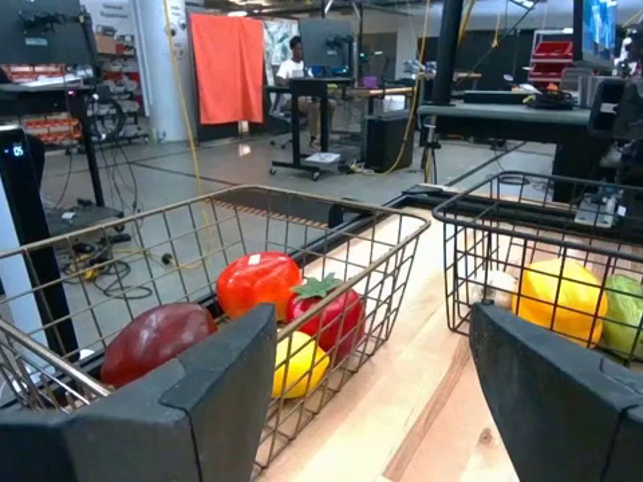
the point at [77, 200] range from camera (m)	3.497
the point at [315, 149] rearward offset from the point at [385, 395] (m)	4.708
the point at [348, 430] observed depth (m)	0.304
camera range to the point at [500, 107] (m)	1.074
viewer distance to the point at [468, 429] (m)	0.302
